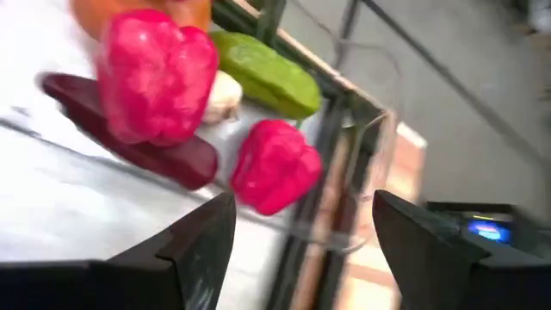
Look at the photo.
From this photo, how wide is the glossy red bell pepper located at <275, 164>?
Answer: 2.8 in
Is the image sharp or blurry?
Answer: Blurry
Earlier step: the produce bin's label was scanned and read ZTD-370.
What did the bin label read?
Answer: The bin label read ZTD-370.
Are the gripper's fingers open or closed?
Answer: Open, holding nothing
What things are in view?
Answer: Pinkish-red peppers, an eggplant, a green vegetable, a whitish bulb, an orange item, gripper fingers
